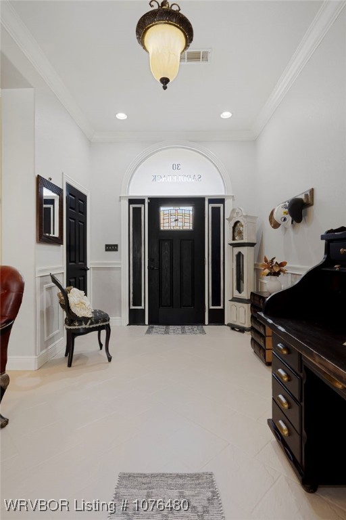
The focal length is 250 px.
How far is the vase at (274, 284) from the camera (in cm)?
291.4
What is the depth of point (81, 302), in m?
2.826
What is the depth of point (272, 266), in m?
2.891
